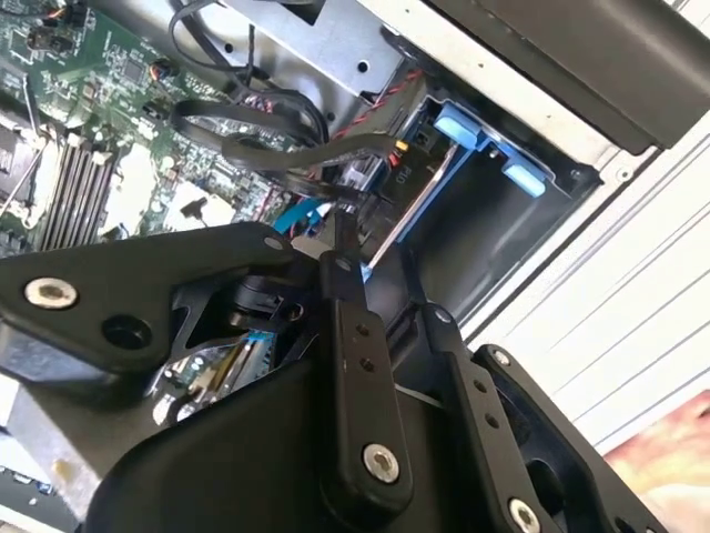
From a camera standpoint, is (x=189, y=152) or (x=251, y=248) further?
(x=189, y=152)

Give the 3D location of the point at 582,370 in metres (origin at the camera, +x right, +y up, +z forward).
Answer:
(0.200, -0.092, 0.380)

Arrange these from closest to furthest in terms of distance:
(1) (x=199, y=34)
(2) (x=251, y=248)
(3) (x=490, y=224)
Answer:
(2) (x=251, y=248) < (3) (x=490, y=224) < (1) (x=199, y=34)

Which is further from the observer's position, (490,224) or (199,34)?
(199,34)

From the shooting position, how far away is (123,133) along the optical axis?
323 mm

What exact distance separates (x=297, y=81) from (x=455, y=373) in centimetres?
25.7

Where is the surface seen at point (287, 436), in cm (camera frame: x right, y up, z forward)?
(-1.1, -2.8, 7.1)

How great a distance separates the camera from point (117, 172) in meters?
0.34

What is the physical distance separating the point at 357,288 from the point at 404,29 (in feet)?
0.28

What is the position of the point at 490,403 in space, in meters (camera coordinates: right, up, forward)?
(0.028, -0.028, 0.089)

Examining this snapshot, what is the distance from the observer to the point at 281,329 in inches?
4.39

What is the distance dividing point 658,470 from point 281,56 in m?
0.63

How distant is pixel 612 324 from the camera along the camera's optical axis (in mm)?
356

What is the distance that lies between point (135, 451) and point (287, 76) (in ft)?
0.92

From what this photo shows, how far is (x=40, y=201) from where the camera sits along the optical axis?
358 mm

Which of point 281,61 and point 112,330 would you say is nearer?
point 112,330

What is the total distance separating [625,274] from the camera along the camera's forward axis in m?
0.34

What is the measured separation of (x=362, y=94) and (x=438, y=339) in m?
0.15

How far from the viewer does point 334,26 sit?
20.1cm

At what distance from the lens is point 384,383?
0.08 metres

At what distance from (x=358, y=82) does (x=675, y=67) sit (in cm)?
12.7

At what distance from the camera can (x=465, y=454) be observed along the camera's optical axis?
77mm

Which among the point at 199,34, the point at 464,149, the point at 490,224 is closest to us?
the point at 464,149
